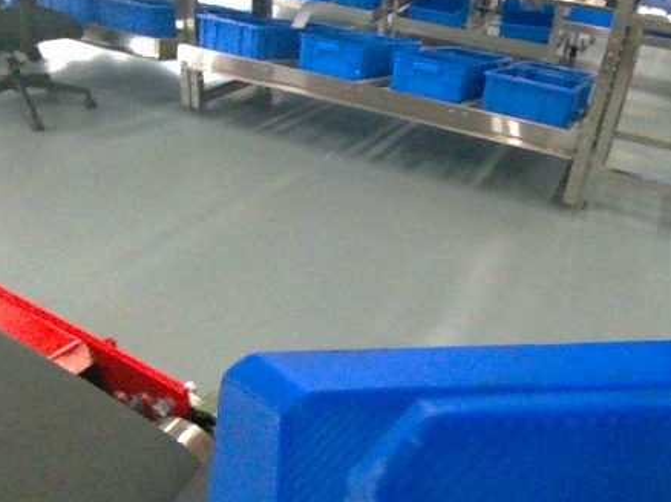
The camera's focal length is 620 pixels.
| range to the spot at pixel (489, 75) | 94.4 inches |
| range to the spot at pixel (636, 371) | 2.9 inches |
| range to the spot at pixel (621, 48) | 87.1 inches |
| range to the spot at pixel (570, 455) | 2.3 inches |
